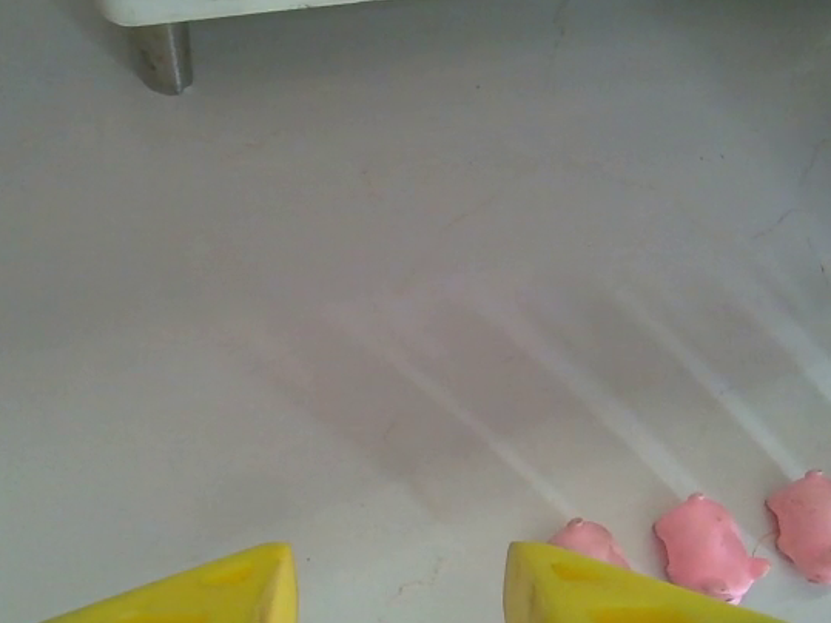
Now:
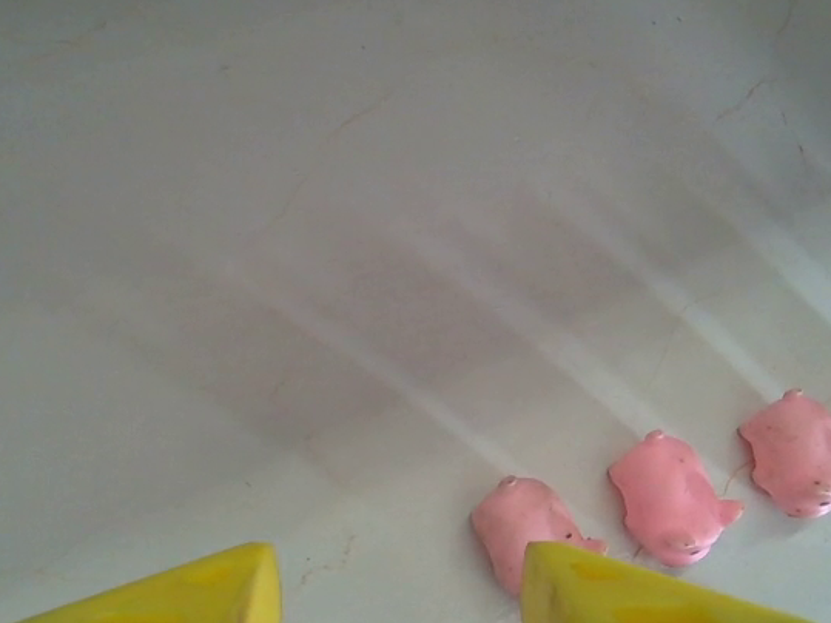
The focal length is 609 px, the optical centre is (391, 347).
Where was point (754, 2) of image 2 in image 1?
[784, 146]
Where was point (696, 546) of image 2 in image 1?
[730, 594]
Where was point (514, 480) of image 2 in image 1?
[580, 521]
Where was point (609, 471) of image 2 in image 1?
[655, 526]
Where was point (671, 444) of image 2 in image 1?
[710, 505]
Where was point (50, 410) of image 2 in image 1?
[213, 430]
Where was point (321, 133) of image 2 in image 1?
[435, 228]
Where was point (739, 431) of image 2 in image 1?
[766, 503]
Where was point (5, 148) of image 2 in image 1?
[196, 221]
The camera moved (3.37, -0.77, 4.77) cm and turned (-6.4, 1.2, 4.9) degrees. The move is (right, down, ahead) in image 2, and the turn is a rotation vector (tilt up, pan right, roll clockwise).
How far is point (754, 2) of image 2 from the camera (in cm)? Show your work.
In image 1: (784, 146)
Lens distortion: small
With the camera's turn undone = (784, 146) rotated by (6.4, -1.2, -4.9) degrees = (762, 37)
Parallax in y = 37 - 2 = 35 px
Pixels from centre = 37 - 347 = -310 px
Depth = (focal length · move down - pixels from centre · move ahead) / parallax = (609 · (-0.77) - (-310) · 4.77) / 35 = (-468.93 - (-1478.7)) / 35 = 1009.77 / 35 = 28.9 cm
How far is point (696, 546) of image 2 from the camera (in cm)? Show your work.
In image 1: (730, 594)
Lens distortion: small
With the camera's turn undone = (730, 594) rotated by (6.4, -1.2, -4.9) degrees = (718, 488)
Parallax in y = 488 - 546 = -58 px
Pixels from centre = 488 - 347 = 141 px
Depth = (focal length · move down - pixels from centre · move ahead) / parallax = (609 · (-0.77) - 141 · 4.77) / (-58) = (-468.93 - 672.57) / (-58) = -1141.5 / (-58) = 19.7 cm
